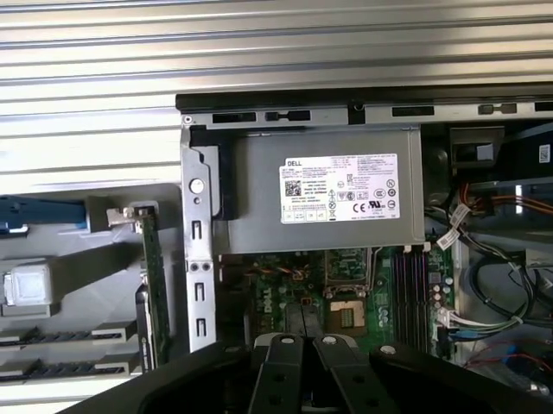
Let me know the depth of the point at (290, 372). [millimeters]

Looks like 92 millimeters.

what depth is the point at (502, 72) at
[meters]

About 0.372 meters.

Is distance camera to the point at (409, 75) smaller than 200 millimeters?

no

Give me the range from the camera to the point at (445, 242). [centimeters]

About 33.8 centimeters.

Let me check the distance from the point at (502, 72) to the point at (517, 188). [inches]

My estimate is 5.1 inches.

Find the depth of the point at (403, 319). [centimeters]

It's roughly 36.6 centimeters from the lens.

